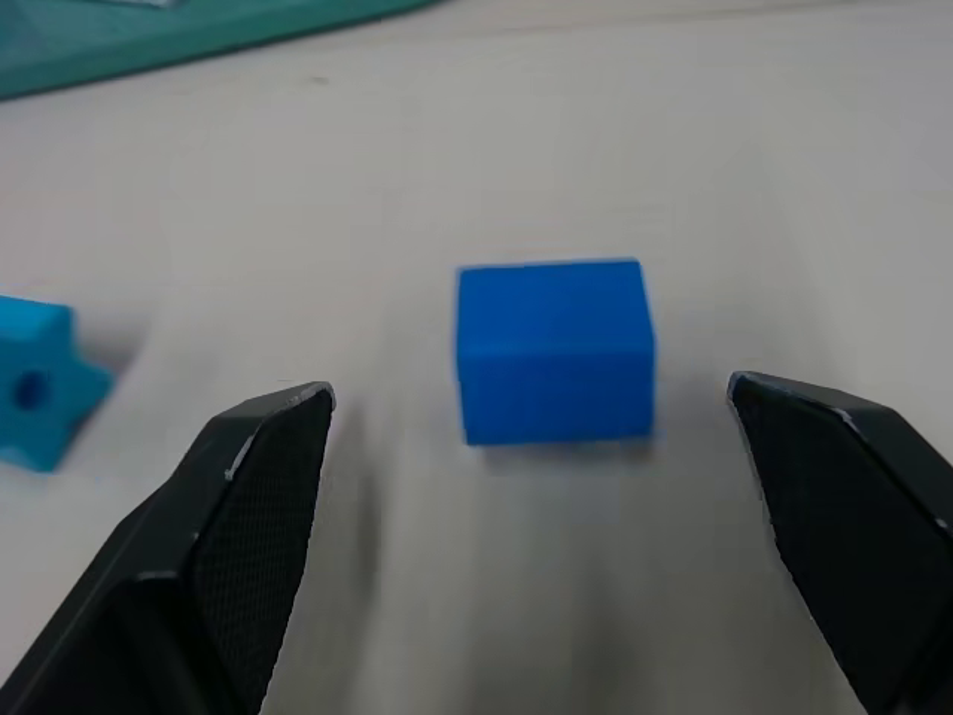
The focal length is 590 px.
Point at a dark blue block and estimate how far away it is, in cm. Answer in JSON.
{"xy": [553, 371], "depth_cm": 8.8}
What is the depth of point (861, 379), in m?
0.108
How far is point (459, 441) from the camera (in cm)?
10.8
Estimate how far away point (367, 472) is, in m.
0.106
